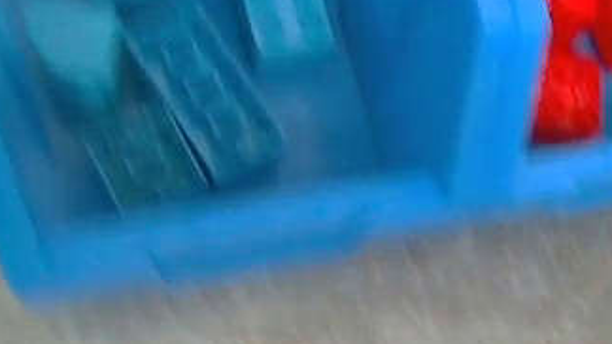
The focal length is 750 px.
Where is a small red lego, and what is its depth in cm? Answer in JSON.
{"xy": [573, 82], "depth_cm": 32.3}
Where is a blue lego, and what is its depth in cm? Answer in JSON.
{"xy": [172, 38], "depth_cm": 27.7}
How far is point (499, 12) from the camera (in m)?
0.21
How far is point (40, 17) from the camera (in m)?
0.26
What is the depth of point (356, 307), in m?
0.30
